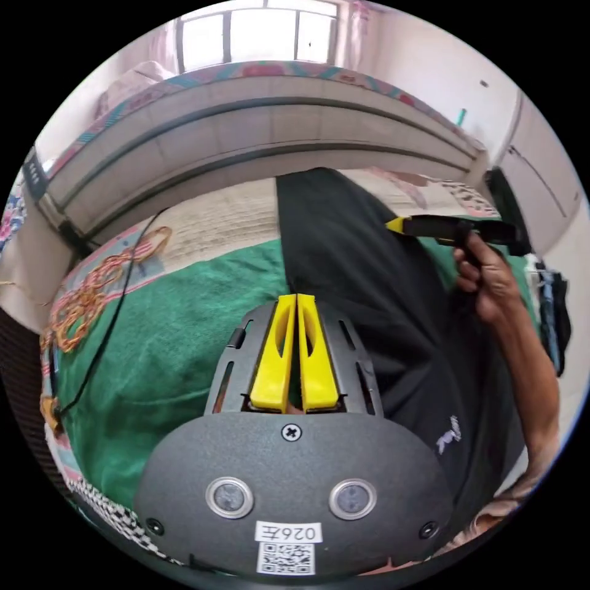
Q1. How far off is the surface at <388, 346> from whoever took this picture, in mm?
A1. 235 millimeters.

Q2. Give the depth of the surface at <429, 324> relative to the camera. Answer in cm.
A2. 24.7 centimeters.

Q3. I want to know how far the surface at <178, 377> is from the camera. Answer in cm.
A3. 19.0 centimeters.

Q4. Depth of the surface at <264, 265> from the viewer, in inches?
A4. 11.1 inches.

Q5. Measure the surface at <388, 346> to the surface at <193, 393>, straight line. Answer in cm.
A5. 28.3 centimeters.

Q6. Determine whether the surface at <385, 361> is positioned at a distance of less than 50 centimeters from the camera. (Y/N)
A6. Y.

